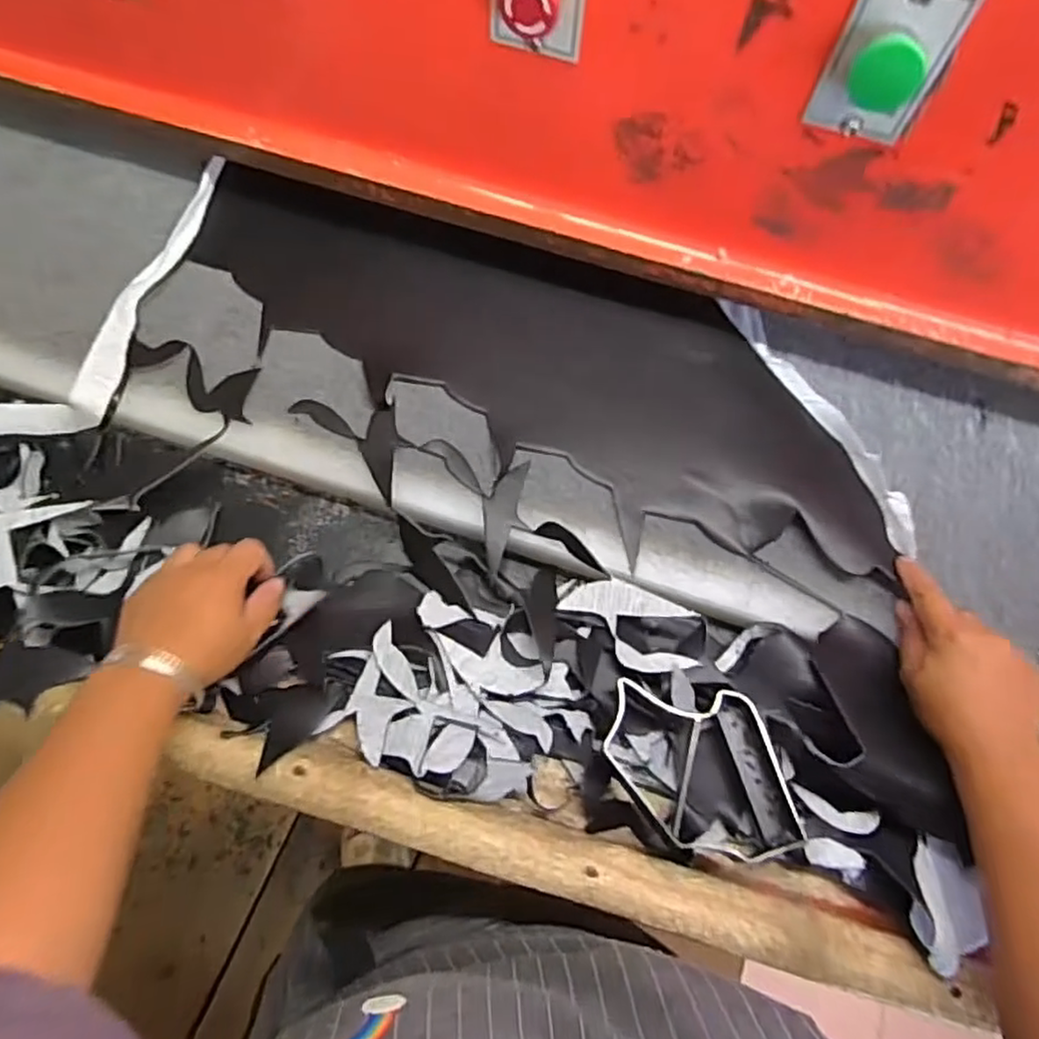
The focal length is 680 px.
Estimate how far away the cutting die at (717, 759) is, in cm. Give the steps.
Endpoints: (619, 679), (804, 849)
Physical size ≈ 17.3 cm
Size in pixels = √((804 - 619)² + (849 - 679)²) = 251 px
Depth = focal length · physical size / size in pixels = 680 · 17.3 / 251 = 46.9 cm
